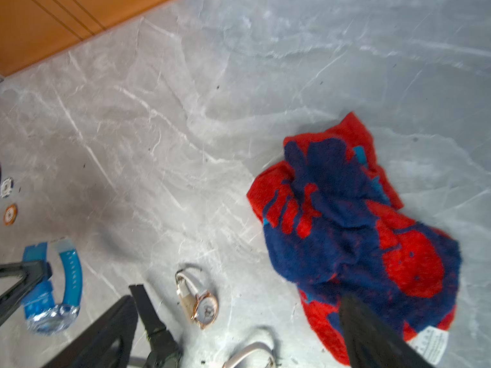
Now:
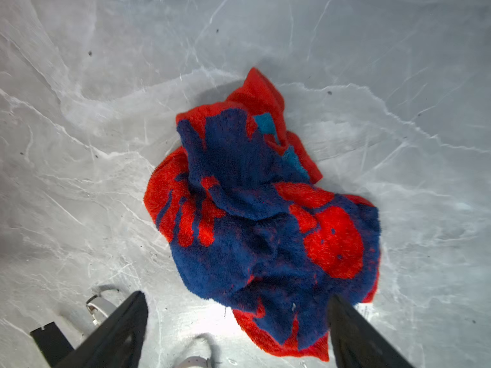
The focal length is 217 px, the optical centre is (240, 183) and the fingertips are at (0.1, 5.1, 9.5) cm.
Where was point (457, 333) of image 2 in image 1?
out of view
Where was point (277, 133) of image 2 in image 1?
[368, 163]
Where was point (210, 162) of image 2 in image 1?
[313, 174]
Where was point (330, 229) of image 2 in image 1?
[408, 252]
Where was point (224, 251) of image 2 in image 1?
[315, 245]
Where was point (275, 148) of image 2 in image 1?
[367, 173]
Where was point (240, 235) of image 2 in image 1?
[332, 234]
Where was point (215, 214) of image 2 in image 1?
[313, 213]
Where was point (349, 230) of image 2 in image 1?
[428, 255]
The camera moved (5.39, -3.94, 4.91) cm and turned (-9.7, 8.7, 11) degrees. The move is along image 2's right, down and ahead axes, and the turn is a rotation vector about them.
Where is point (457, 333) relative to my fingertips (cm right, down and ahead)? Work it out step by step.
Same point in image 1: out of view, so can't triangulate
Estimated depth ≈ 16.5 cm
Right of the camera ≈ 16.5 cm
Down from the camera ≈ 10.6 cm
From the fingertips = (right, down, depth) − fingertips = (16.5, 10.6, 16.5) − (0.1, 5.1, 9.5) = (16.4, 5.5, 7.0) cm
Is that point where the fingertips would close? no
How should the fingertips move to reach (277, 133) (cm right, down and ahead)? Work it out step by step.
Same point in image 1: (368, 163)
Lens distortion: small
Corrected for the turn = (368, 163) rotated by (9.7, -8.7, -11) degrees = (322, 107)
Shift in x = 322 − 277 = 45 px
Pixels from centre = 322 − 240 = 82 px
Depth = (focal length × move right − pixels from centre × move ahead) / shift = (217 × 5.39 − 82 × 4.91) / 45 = (1169.63 − 402.62) / 45 = 767.01 / 45 = 17.0 cm
Right of the camera ≈ 2.9 cm
Down from the camera ≈ -3.7 cm
From the fingertips = (right, down, depth) − fingertips = (2.9, -3.7, 17.0) − (0.1, 5.1, 9.5) = (2.8, -8.8, 7.5) cm
Is that point where the fingertips would close? no
